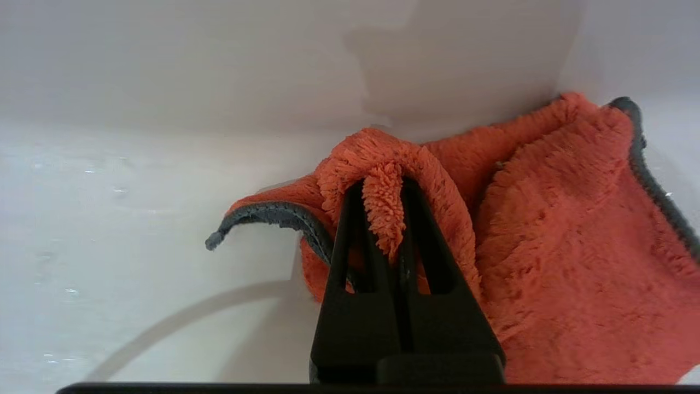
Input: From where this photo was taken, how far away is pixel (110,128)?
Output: ~14.6 cm
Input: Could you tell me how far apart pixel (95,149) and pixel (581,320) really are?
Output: ~21.0 cm
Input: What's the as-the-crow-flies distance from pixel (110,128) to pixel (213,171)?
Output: ~4.5 cm
